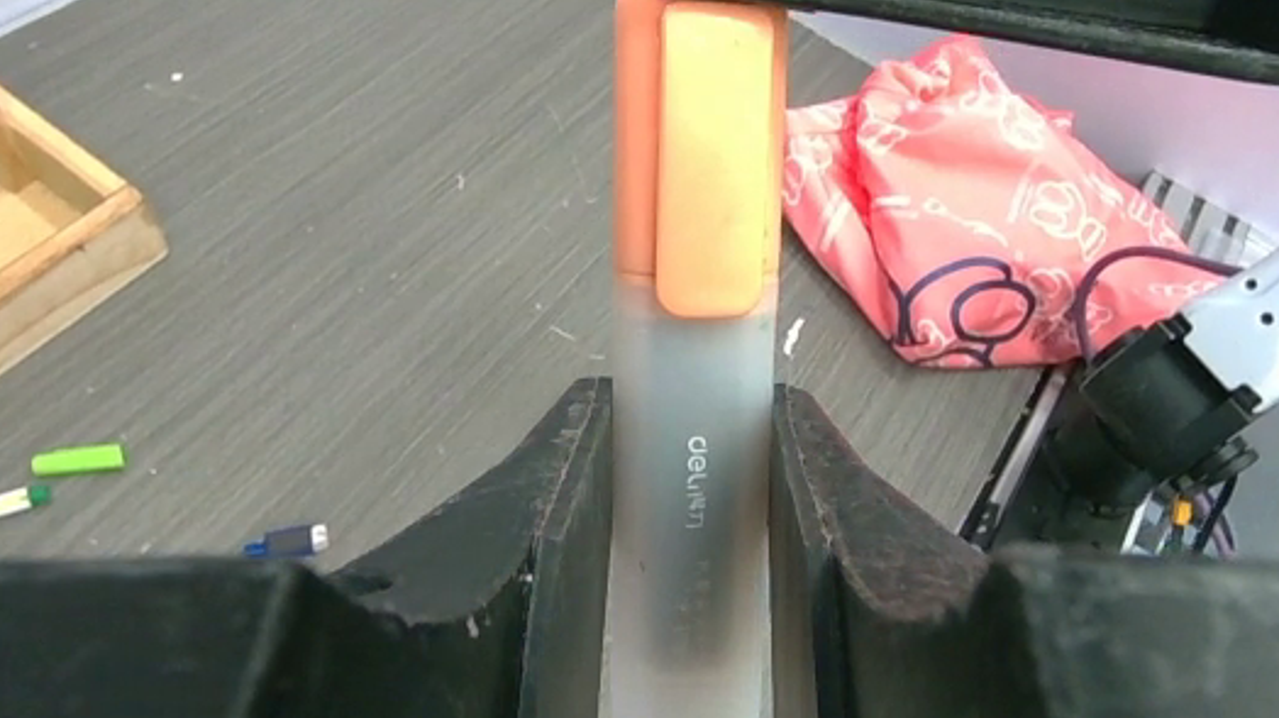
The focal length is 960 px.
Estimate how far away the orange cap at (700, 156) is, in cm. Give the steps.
True span ≈ 4.0 cm
Endpoints: (700, 1), (700, 316)
Span in the image = 316 - 1 = 315 px
Distance = focal length × true span / span in the image = 960 × 4.0 / 315 = 12.2 cm
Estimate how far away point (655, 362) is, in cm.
13.1
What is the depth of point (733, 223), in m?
0.13
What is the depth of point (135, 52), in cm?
66.0
